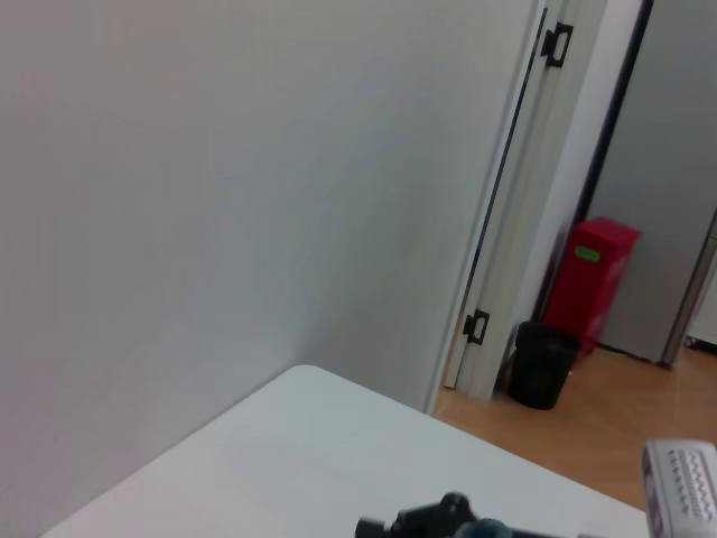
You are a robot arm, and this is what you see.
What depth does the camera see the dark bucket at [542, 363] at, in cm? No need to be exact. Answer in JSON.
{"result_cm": 235}
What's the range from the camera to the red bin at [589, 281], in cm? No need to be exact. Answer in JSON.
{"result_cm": 267}
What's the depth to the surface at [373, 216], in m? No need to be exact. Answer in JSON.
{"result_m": 0.91}
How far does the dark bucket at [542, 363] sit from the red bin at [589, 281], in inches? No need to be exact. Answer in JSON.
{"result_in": 20}
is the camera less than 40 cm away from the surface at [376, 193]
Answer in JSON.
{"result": false}
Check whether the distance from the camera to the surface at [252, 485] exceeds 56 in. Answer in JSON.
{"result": false}
